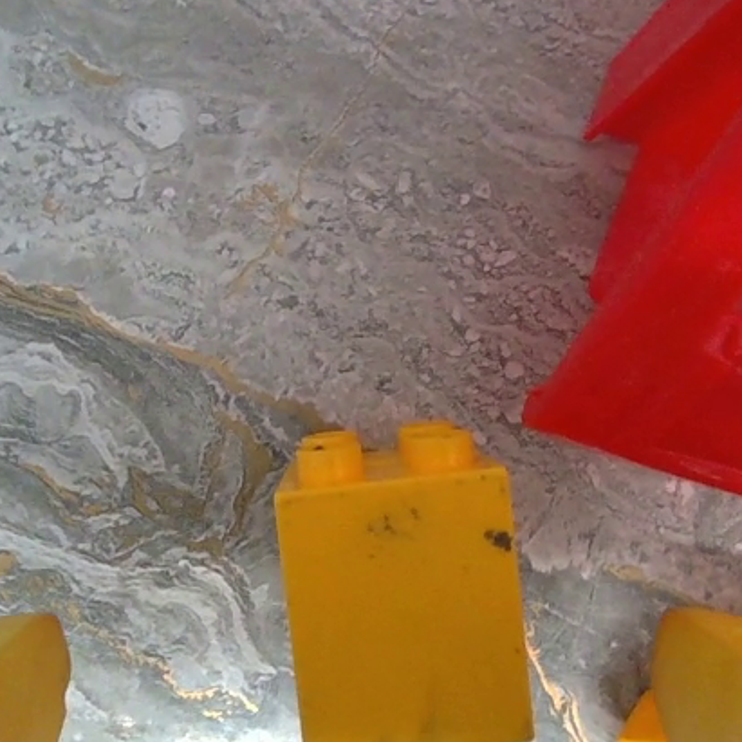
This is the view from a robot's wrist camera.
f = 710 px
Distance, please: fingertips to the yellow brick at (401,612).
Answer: 0.8cm
